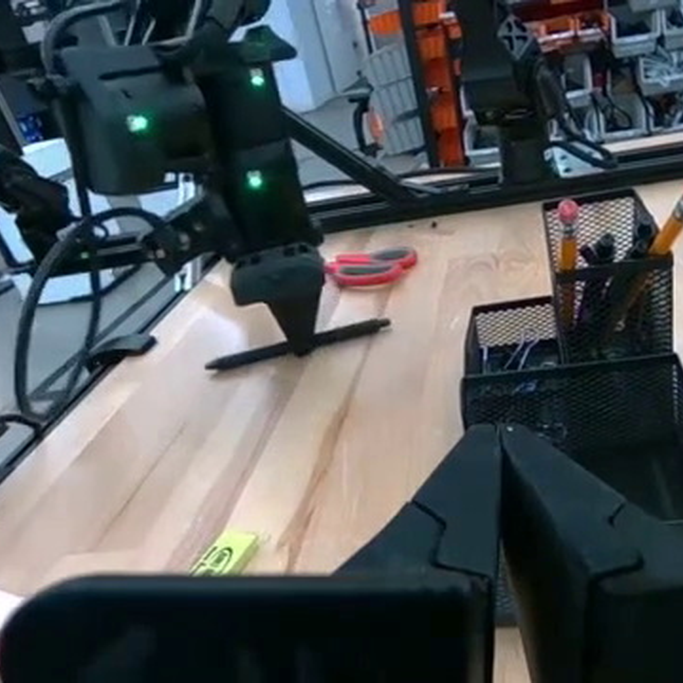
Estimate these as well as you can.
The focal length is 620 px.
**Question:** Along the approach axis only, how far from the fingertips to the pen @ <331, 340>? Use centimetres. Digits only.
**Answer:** 35.0

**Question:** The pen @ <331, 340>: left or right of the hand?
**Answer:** left

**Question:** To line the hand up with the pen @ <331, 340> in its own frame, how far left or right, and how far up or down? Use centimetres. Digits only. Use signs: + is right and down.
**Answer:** [-9.0, 10.9]

